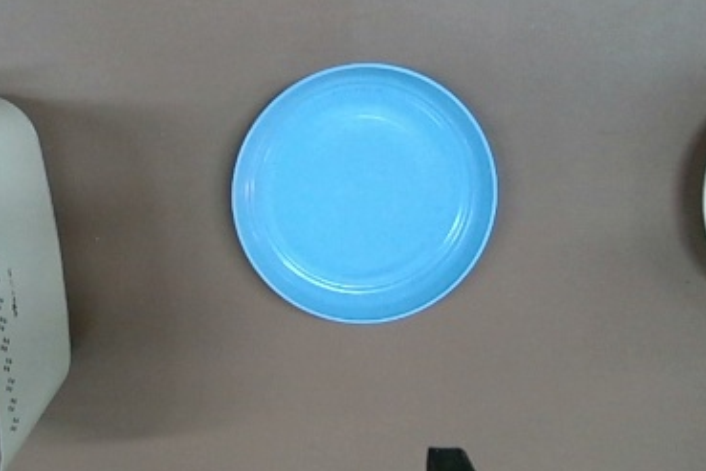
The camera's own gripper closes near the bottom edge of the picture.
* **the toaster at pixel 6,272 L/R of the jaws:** left
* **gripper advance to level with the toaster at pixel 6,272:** 29.6 cm
